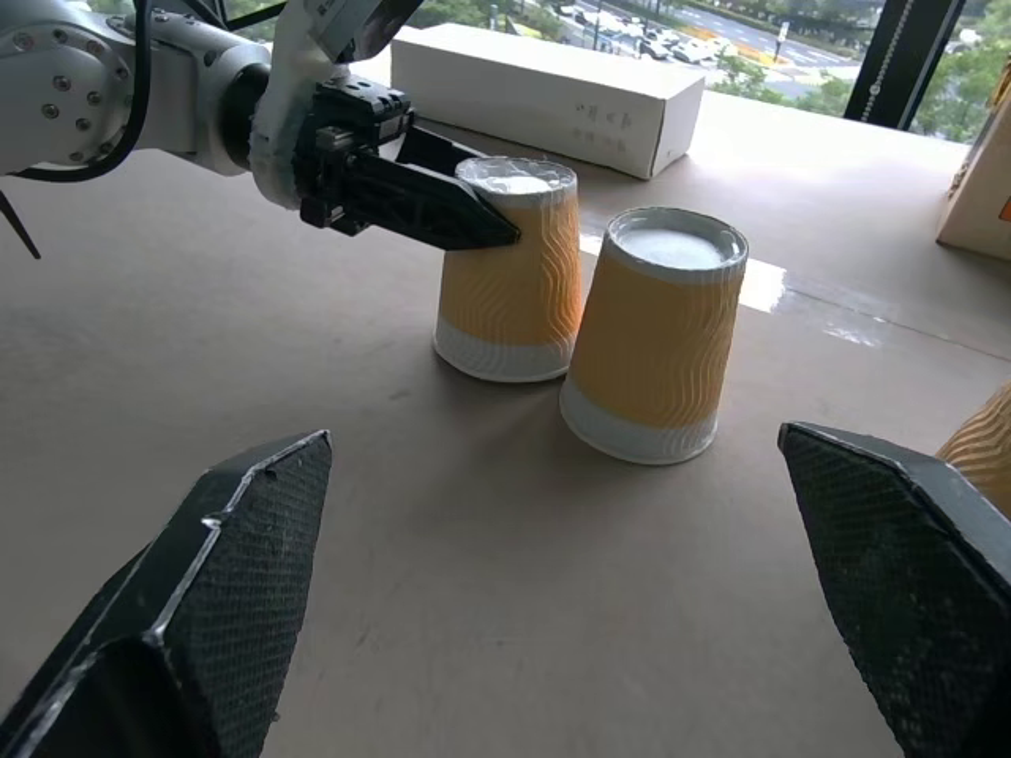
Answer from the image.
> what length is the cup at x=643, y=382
10.5 centimetres.
